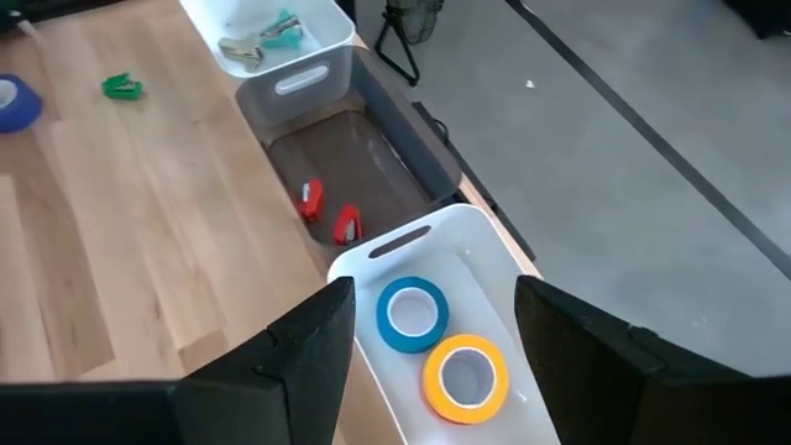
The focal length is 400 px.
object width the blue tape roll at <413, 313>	2.4 inches.
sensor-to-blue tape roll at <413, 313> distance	13.6 inches.
